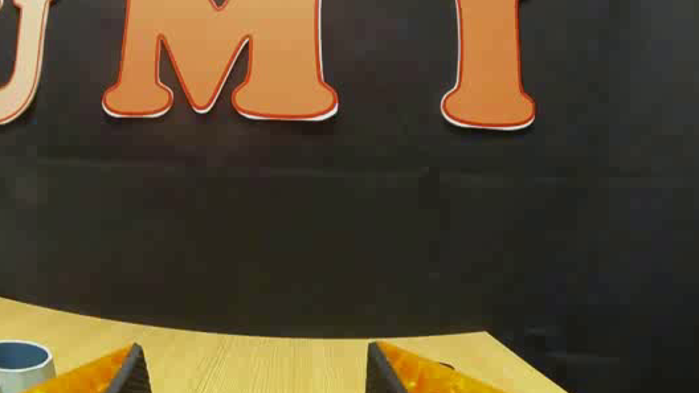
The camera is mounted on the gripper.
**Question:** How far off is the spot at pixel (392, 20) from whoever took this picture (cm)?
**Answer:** 57.4 cm.

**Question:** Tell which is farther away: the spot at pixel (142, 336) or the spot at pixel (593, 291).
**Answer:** The spot at pixel (593, 291).

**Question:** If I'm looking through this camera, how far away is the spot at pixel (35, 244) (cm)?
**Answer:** 59.7 cm.

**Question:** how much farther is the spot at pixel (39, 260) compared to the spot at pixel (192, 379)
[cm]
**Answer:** 15.6 cm.

